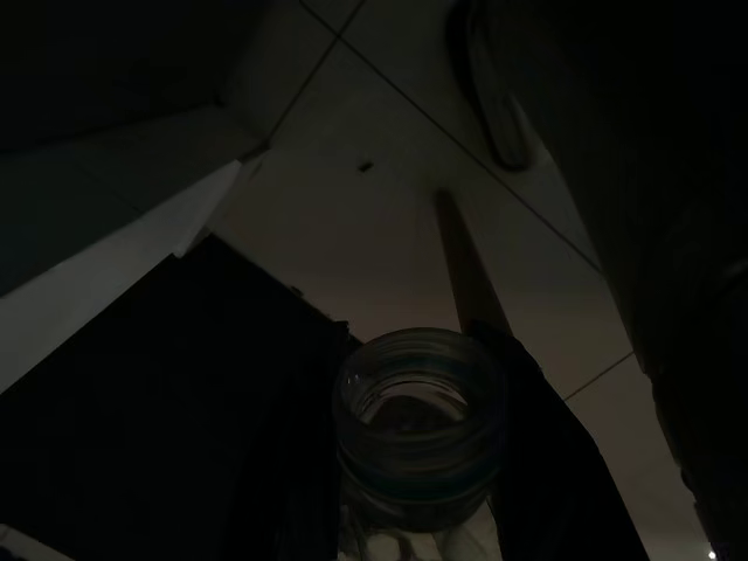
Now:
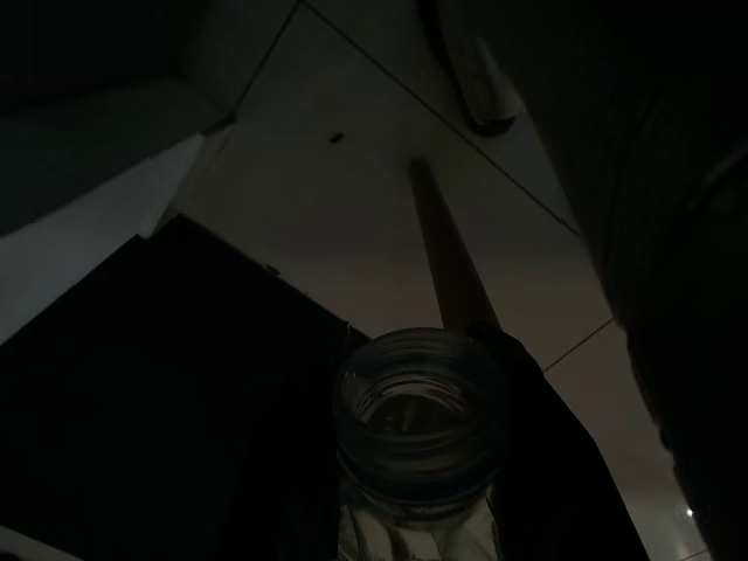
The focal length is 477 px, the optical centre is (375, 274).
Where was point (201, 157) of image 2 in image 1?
[236, 181]
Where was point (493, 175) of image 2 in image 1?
[517, 208]
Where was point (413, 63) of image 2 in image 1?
[442, 99]
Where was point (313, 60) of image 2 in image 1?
[347, 93]
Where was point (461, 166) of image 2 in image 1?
[485, 198]
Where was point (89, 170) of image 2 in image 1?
[140, 195]
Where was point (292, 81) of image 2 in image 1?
[326, 112]
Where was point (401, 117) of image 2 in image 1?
[429, 149]
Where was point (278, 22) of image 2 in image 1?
[315, 58]
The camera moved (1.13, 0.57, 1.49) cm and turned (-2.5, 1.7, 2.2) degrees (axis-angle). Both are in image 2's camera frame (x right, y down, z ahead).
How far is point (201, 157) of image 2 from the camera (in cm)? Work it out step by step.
In image 1: (236, 181)
Lens distortion: small
With the camera's turn undone = (236, 181) rotated by (2.5, -1.7, -2.2) degrees = (215, 164)
Parallax in x = 215 - 201 = 14 px
Pixels from centre = 215 - 375 = -160 px
Depth = (focal length * move right - pixels from centre * move ahead) / parallax = (477 * 1.13 - (-160) * 1.49) / 14 = (539.01 - (-238.4)) / 14 = 777.41 / 14 = 55.5 cm
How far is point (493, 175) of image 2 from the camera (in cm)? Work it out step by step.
In image 1: (517, 208)
Lens distortion: small
With the camera's turn undone = (517, 208) rotated by (2.5, -1.7, -2.2) degrees = (500, 182)
Parallax in x = 500 - 493 = 7 px, too small to triangulate
Depth by eye ≈ 58.0 cm
